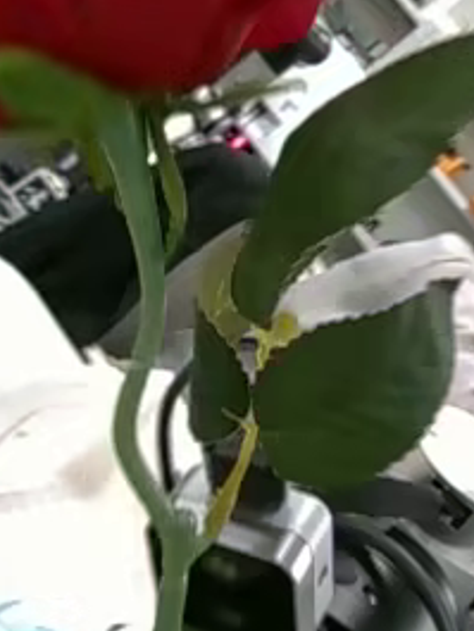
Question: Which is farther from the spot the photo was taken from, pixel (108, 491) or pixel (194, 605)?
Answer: Pixel (108, 491)

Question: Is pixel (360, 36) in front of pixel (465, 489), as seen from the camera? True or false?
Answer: False

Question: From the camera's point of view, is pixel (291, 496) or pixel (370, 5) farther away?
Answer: Pixel (370, 5)

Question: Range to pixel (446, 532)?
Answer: 34.5 centimeters

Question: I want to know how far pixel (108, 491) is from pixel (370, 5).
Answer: 555.7 centimeters

